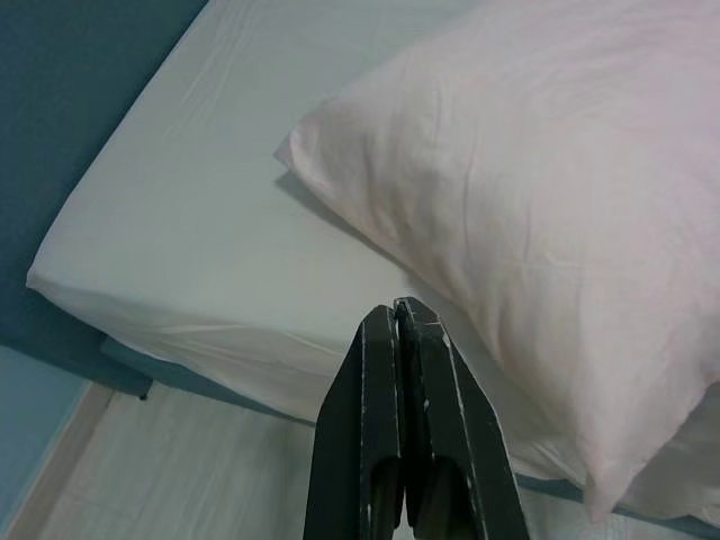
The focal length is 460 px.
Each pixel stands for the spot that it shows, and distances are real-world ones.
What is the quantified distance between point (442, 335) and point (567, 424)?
0.202 meters

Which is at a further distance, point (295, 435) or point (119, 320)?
point (295, 435)

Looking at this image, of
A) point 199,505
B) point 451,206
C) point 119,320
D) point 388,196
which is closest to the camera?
point 451,206

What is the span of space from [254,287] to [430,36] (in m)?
0.290

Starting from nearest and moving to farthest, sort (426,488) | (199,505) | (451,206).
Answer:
(426,488) < (451,206) < (199,505)

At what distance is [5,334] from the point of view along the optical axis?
62.2 cm

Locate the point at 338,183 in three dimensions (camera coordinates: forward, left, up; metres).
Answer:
(0.426, 0.025, 0.078)

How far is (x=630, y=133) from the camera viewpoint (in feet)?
0.888

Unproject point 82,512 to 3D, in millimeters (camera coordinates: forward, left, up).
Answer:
(824, 514, -444)

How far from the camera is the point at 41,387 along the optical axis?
30.99 inches

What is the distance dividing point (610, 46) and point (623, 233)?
0.481 feet

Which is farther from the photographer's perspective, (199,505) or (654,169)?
(199,505)

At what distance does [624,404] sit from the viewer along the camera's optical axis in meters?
0.237

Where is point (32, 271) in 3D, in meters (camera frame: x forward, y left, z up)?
(0.584, 0.429, -0.004)

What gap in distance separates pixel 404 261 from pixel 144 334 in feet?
1.163

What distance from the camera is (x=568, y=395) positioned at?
0.801 ft

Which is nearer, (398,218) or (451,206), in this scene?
(451,206)

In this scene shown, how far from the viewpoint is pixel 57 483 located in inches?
32.98

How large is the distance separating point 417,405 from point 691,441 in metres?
0.344

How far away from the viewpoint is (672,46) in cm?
29.5

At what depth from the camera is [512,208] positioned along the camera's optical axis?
276 mm

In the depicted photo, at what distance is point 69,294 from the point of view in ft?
1.863

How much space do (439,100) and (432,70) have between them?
0.037 meters
